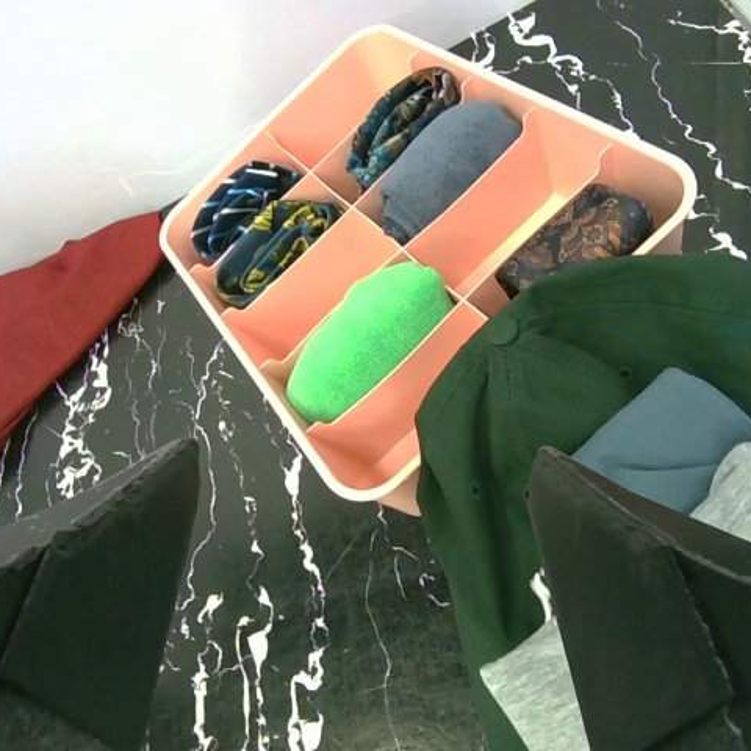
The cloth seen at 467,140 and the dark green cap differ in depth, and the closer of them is the dark green cap.
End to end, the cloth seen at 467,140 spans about 100 mm.
